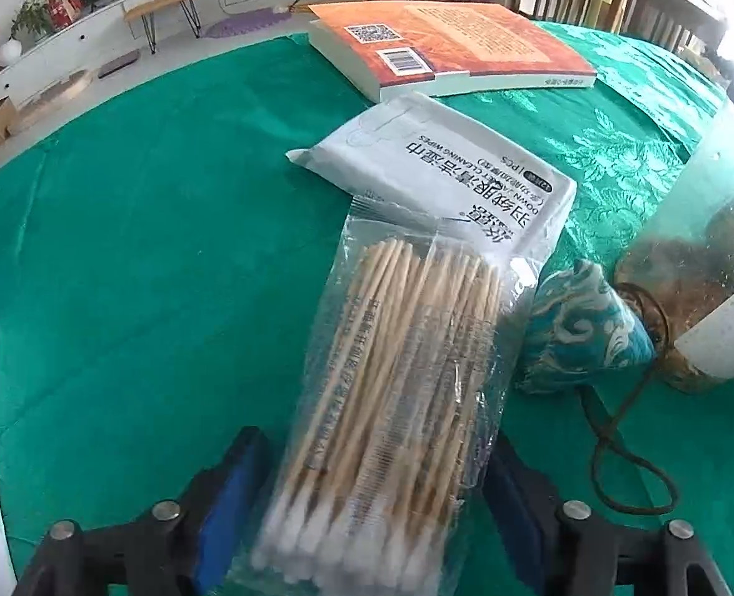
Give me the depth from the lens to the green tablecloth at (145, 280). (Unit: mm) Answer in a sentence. The green tablecloth at (145, 280) sits about 147mm away.
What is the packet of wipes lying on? The packet of wipes is lying on the green tablecloth.
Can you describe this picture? A clear packet of cotton swabs is between dark gripper fingers above a green-covered table, with a white packet of wipes, an orange book, a patterned fabric pouch with a cord and a clear container nearby.
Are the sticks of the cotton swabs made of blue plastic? No, they look like light brown wood.
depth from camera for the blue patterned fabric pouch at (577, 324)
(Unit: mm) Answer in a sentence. It's 104mm away.
